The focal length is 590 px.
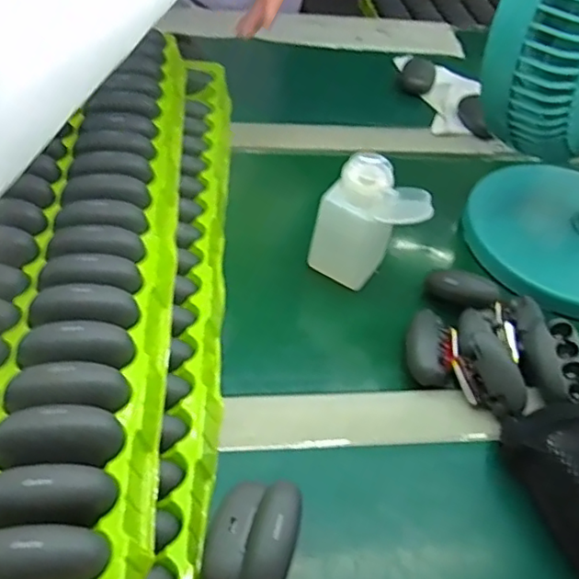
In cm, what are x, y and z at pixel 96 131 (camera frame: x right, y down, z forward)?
(-16.6, -13.5, 50.5)

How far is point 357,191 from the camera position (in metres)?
0.453

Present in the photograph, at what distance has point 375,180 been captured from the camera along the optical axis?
1.475 feet

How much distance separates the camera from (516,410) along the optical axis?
0.412 meters

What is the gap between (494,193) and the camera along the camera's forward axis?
59.2cm

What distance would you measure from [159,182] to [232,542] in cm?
29.2

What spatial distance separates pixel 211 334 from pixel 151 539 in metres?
0.160

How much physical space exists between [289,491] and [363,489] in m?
0.072

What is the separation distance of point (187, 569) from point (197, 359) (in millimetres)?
137

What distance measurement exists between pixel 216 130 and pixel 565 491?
44.0 cm

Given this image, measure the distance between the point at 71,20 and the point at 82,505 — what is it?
0.255 meters

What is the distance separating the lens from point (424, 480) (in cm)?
39.2

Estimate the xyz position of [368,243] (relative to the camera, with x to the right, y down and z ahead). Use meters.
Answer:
(0.063, -0.037, 0.470)

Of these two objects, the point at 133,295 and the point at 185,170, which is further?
the point at 185,170

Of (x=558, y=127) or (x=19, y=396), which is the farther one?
(x=558, y=127)

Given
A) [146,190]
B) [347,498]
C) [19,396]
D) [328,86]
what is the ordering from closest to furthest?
[19,396], [347,498], [146,190], [328,86]

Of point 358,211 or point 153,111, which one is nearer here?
point 358,211

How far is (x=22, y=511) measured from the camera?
0.920 ft

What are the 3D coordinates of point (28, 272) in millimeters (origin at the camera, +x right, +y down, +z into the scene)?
(-181, -12, 409)

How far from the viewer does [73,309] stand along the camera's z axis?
1.231ft

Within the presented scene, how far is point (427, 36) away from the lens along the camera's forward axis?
0.821 m

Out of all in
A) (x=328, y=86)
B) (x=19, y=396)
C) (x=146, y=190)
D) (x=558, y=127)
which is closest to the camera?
(x=19, y=396)

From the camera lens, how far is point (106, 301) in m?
0.381
